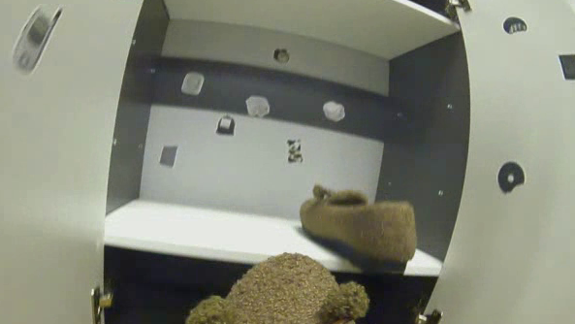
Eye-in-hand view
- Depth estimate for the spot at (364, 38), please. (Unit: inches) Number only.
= 24.5
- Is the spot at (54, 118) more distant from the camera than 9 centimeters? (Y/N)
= Y
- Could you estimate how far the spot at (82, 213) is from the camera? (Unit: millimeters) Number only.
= 266
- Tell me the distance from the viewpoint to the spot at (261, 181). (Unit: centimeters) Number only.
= 65.4
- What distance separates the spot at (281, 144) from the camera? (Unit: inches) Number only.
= 25.8
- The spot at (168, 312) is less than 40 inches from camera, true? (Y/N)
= Y
